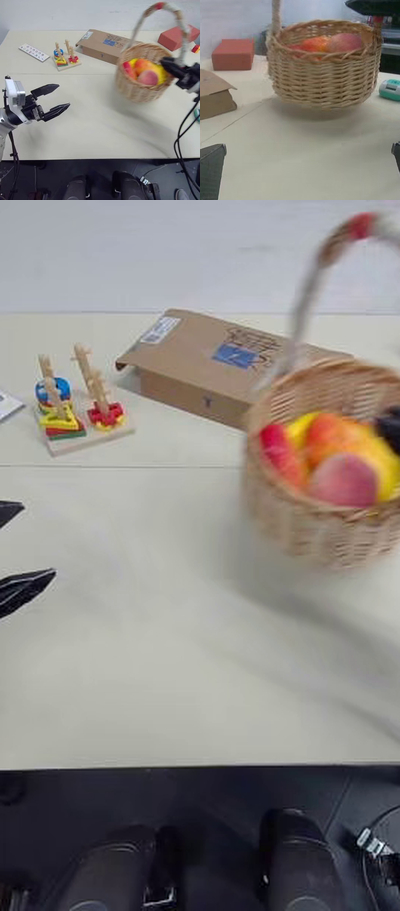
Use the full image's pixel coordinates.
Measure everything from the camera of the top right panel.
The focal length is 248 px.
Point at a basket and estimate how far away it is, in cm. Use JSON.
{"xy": [325, 77], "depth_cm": 37.3}
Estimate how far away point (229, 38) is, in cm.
85.9
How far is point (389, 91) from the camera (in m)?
0.522
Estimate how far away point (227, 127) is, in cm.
42.5
